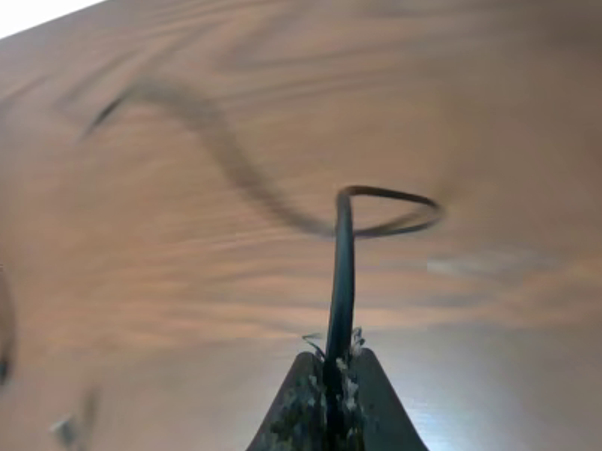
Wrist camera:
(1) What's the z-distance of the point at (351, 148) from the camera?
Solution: 38.7 centimetres, roughly.
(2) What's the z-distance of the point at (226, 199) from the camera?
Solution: 42.8 centimetres, roughly.
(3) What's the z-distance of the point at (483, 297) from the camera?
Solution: 33.6 centimetres, roughly.
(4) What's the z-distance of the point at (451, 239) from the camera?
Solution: 34.9 centimetres, roughly.
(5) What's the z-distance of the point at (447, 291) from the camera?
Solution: 34.6 centimetres, roughly.
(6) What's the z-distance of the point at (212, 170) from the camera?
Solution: 43.6 centimetres, roughly.
